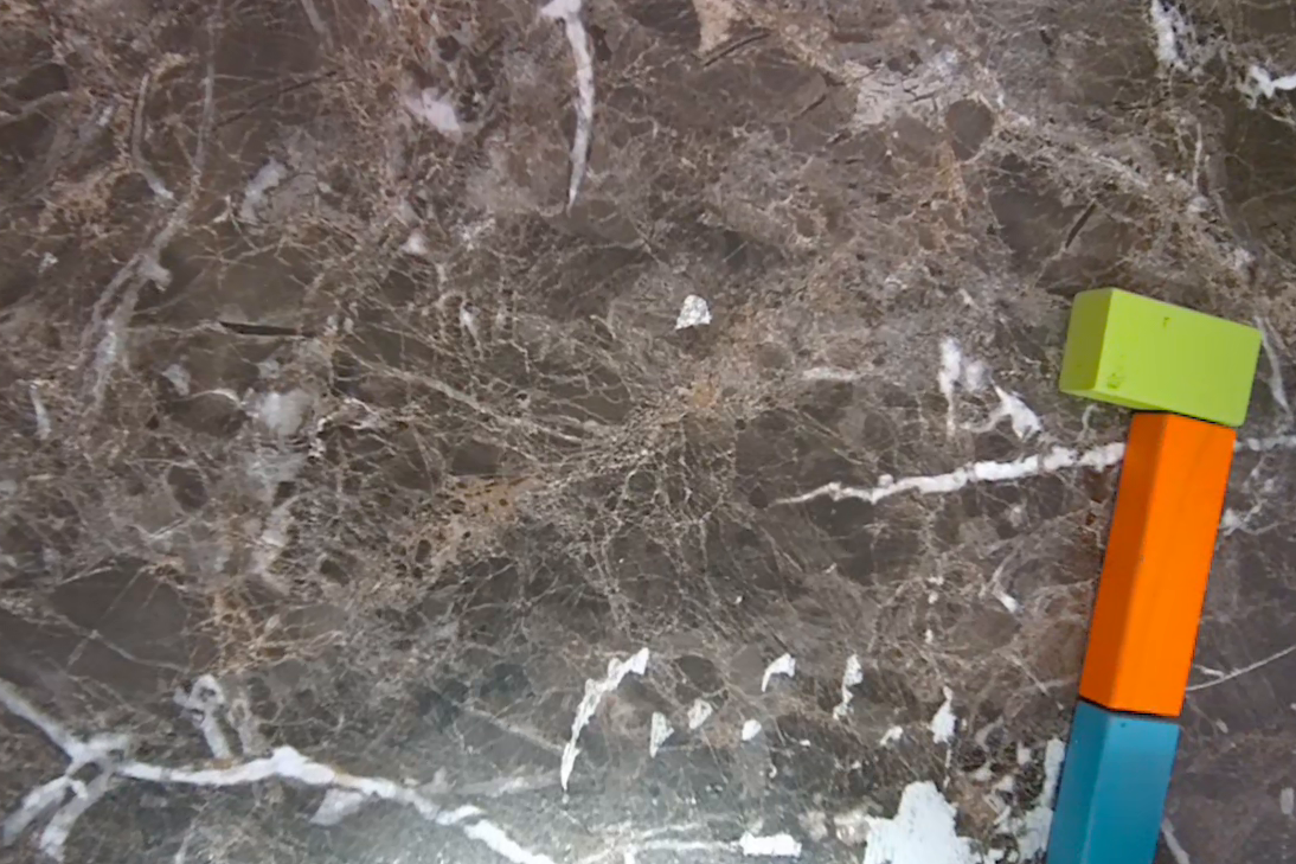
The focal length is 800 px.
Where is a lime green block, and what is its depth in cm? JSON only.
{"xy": [1147, 352], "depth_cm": 24.6}
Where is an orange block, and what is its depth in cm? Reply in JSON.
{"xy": [1179, 452], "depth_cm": 25.2}
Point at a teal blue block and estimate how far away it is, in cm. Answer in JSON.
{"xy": [1123, 748], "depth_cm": 25.6}
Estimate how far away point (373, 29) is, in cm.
19.6
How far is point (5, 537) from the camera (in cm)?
18.6
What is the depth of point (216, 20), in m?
0.187
